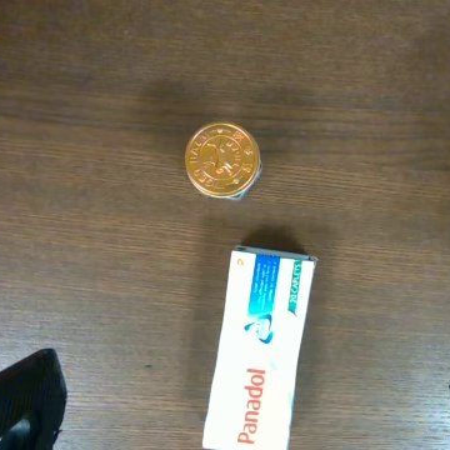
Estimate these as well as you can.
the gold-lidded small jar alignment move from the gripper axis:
2 centimeters left; 1 centimeter up
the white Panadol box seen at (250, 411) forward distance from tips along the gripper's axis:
9 centimeters
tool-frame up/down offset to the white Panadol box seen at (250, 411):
13 centimeters down
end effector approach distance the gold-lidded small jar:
14 centimeters
